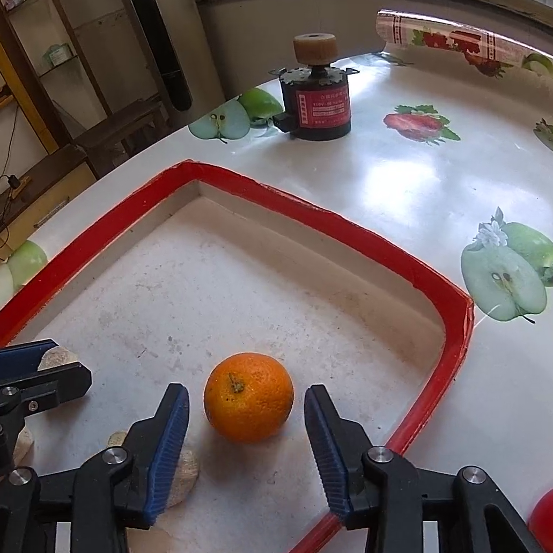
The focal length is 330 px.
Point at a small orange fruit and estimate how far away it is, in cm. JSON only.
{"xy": [249, 394], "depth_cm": 11.3}
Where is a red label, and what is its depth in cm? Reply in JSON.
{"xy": [320, 109], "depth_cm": 22.5}
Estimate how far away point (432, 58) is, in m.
0.30
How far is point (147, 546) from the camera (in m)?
0.11
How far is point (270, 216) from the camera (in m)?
0.19
